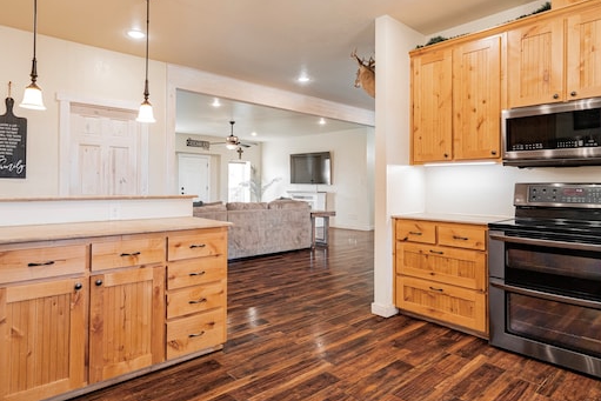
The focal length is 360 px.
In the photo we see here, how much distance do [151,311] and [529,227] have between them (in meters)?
2.67

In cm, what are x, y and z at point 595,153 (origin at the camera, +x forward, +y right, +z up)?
(256, 197, 32)

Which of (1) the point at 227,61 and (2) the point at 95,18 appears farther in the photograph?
(1) the point at 227,61

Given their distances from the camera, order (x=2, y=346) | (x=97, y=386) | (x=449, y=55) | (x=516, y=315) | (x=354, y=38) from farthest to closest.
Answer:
(x=354, y=38) > (x=449, y=55) > (x=516, y=315) > (x=97, y=386) > (x=2, y=346)

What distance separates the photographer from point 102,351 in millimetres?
2095

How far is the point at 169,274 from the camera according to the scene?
7.74 ft

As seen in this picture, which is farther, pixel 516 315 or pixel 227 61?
pixel 227 61

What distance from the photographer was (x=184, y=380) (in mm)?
2276

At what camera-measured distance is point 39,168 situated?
3688 mm

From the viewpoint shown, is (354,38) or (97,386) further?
(354,38)

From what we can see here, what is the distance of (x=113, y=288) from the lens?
2.12 meters

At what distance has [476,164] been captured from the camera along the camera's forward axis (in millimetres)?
3433

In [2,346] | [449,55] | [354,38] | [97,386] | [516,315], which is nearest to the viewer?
[2,346]

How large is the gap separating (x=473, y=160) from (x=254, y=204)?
3.70 meters

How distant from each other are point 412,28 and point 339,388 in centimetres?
331

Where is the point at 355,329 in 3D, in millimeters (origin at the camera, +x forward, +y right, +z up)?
(3136, 452, -1079)

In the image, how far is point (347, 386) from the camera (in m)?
2.29

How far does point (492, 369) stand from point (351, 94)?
4808 millimetres

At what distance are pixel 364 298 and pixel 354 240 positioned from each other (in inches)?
154

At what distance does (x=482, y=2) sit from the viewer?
10.3ft

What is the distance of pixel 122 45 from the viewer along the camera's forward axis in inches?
154

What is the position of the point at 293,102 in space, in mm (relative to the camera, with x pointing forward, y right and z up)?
(6187, -137, 1709)

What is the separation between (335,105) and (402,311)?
14.7 ft
